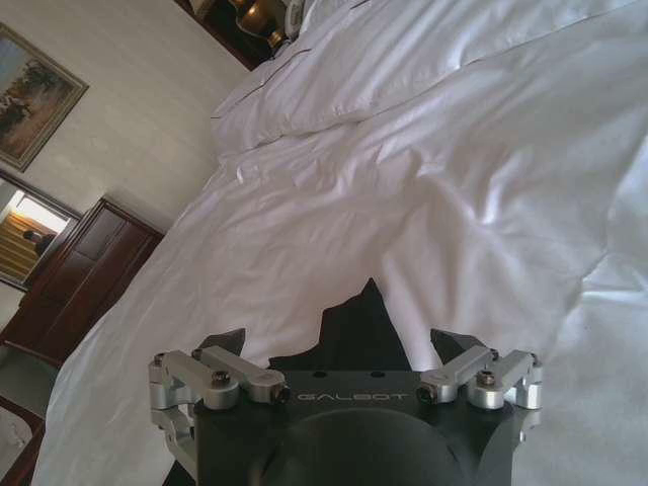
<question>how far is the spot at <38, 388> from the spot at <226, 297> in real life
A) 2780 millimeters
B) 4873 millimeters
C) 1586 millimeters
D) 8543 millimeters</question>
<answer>A</answer>
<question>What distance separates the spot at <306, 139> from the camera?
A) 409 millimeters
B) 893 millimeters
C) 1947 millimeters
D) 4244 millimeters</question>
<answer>B</answer>
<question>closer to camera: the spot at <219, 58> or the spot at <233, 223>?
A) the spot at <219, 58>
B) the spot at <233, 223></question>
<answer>B</answer>
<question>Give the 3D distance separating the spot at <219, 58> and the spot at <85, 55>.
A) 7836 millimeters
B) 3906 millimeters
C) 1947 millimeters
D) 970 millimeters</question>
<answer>D</answer>
